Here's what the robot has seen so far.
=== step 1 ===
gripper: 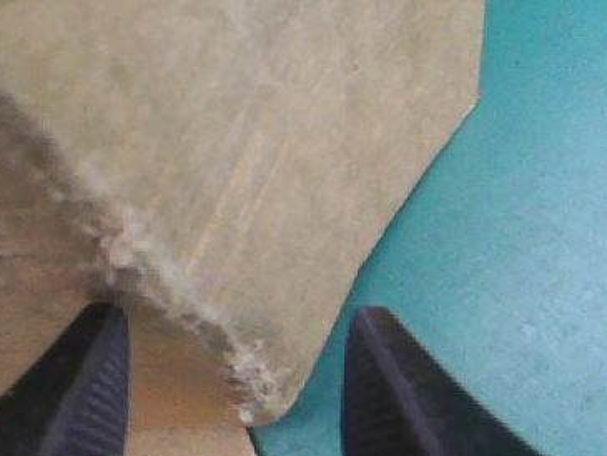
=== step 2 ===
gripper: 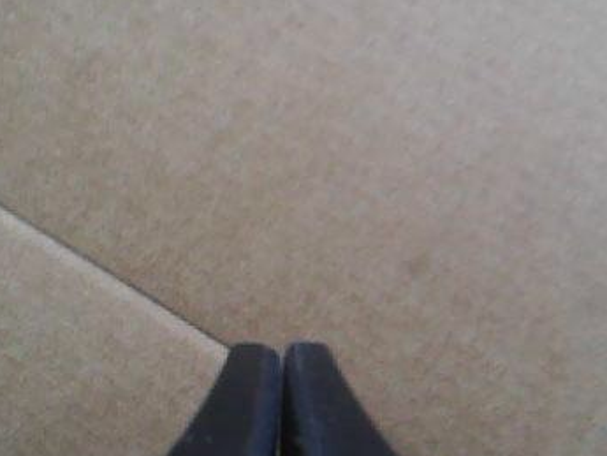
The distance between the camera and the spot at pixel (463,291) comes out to 7.8 inches.
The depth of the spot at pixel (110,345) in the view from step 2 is 8.5 inches.
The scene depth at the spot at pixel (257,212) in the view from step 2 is 8.1 inches.
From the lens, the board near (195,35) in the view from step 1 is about 4.1 inches away.
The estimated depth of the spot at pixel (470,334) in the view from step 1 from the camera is 8.6 inches.
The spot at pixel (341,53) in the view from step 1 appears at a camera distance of 5.7 inches.
